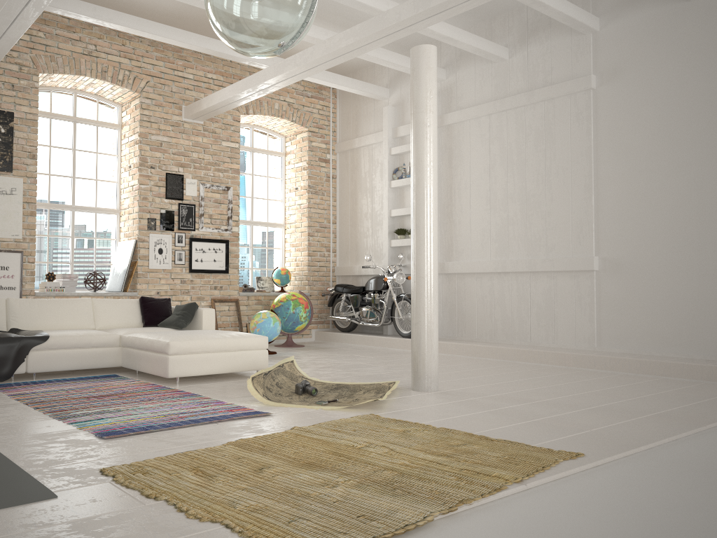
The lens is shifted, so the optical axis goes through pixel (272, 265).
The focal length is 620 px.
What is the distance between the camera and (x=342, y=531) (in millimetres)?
2294

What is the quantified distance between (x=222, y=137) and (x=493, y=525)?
8247 mm

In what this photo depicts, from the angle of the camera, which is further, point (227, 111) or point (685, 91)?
point (227, 111)

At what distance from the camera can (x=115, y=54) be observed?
29.1 feet

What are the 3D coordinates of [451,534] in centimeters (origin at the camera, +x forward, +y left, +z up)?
(234, -67, -101)

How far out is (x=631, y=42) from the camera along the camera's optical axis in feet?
24.2

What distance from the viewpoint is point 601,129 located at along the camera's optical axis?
300 inches

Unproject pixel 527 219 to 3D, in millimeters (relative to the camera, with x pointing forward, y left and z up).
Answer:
(8362, -3418, 618)

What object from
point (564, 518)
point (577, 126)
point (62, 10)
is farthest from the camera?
point (577, 126)

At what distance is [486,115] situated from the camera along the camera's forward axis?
29.1ft

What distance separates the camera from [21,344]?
5961 mm

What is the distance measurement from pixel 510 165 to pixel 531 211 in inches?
28.9

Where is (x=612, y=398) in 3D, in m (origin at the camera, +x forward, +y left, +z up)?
(5.24, -2.85, -1.11)

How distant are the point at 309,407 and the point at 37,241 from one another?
5638 mm

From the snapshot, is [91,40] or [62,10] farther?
[91,40]

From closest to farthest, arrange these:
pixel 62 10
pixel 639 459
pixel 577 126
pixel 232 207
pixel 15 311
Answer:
pixel 639 459 < pixel 15 311 < pixel 62 10 < pixel 577 126 < pixel 232 207

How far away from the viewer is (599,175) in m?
7.64

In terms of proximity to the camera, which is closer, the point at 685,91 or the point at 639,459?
the point at 639,459

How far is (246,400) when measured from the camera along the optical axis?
504 centimetres

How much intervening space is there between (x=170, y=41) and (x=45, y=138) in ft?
7.76

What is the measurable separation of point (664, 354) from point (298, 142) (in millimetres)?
6594

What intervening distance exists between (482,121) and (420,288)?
4451 millimetres

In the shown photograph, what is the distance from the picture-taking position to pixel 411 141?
18.6 ft
